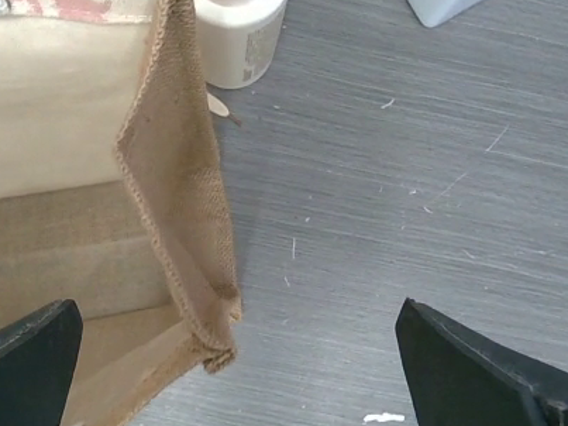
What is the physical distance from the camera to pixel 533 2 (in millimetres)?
470

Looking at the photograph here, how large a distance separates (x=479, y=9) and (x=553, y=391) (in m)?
0.438

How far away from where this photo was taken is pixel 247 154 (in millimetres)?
435

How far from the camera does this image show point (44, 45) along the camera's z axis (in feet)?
0.747

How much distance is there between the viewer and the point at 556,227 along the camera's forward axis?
1.500 feet

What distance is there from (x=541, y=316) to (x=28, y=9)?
41.9 centimetres

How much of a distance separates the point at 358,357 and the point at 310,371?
0.039m

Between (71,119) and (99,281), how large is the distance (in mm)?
156

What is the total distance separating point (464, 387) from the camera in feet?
0.348

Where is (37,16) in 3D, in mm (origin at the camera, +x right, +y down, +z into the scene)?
(-97, -77, 214)

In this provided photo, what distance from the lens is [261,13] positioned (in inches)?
12.60

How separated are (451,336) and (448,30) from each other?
39.7 centimetres

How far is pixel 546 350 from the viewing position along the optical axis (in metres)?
0.449

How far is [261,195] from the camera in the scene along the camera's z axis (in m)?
0.434

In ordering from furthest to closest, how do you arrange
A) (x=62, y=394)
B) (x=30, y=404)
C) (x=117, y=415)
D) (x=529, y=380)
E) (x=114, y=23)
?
(x=114, y=23) > (x=117, y=415) > (x=62, y=394) > (x=30, y=404) > (x=529, y=380)

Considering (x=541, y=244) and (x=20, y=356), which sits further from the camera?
(x=541, y=244)

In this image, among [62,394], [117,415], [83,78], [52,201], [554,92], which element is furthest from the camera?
[554,92]

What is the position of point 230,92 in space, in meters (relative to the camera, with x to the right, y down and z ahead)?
(-0.042, -0.094, 0.438)

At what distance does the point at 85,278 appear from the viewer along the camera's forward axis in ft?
1.349

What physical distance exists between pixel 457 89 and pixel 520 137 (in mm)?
64

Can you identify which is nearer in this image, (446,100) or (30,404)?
(30,404)

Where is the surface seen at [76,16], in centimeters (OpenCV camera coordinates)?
(-8.1, -7.7, 21.4)
